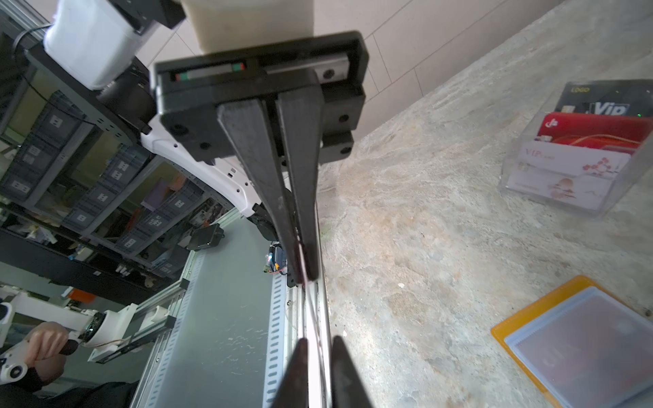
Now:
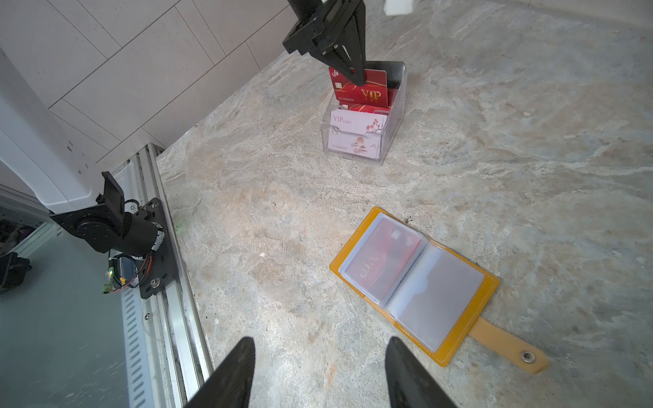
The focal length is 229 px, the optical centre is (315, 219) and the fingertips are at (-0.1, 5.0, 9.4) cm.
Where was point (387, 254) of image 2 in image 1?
[603, 351]
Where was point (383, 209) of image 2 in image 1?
[596, 283]
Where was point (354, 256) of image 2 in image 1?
[535, 331]
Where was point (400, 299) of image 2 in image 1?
out of view
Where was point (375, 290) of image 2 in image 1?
[570, 392]
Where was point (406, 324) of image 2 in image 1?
out of view
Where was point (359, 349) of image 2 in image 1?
out of view
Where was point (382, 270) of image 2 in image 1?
[588, 369]
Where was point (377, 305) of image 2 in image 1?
out of view
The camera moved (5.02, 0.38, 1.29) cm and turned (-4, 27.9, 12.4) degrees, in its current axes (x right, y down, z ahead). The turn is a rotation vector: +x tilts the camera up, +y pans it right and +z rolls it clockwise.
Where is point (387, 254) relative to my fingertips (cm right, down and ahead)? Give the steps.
Match in image 1: (603, 351)
Lens distortion: small
Corrected for the turn = (603, 351) rotated by (4, -27.9, -12.4) degrees = (423, 259)
Disparity in x = 423 - 387 = 36 px
Pixels from centre = 423 - 315 = 108 px
Depth = (focal length × move right - pixels from centre × move ahead) / disparity = (229 × 5.02 - 108 × 1.29) / 36 = (1149.58 - 139.32) / 36 = 1010.26 / 36 = 28.1 cm
Right of the camera ≈ 8.9 cm
Down from the camera ≈ 4.0 cm
Offset = (right, down, depth) - fingertips = (8.9, 4.0, 28.1) - (-0.1, 5.0, 9.4) = (9.0, -1.0, 18.7) cm
Between the fingers? no
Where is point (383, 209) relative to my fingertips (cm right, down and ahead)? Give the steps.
Match in image 1: (596, 283)
Lens distortion: small
Corrected for the turn = (596, 283) rotated by (4, -27.9, -12.4) degrees = (414, 217)
Disparity in x = 414 - 383 = 31 px
Pixels from centre = 414 - 315 = 99 px
Depth = (focal length × move right - pixels from centre × move ahead) / disparity = (229 × 5.02 - 99 × 1.29) / 31 = (1149.58 - 127.71) / 31 = 1021.87 / 31 = 33.0 cm
Right of the camera = (x - centre x) × depth / focal length = (383 - 315) × 33.0 / 229 = 9.8 cm
Down from the camera = (y - centre y) × depth / focal length = (209 - 219) × 33.0 / 229 = -1.4 cm
Offset = (right, down, depth) - fingertips = (9.8, -1.4, 33.0) - (-0.1, 5.0, 9.4) = (9.9, -6.4, 23.6) cm
Between the fingers? no
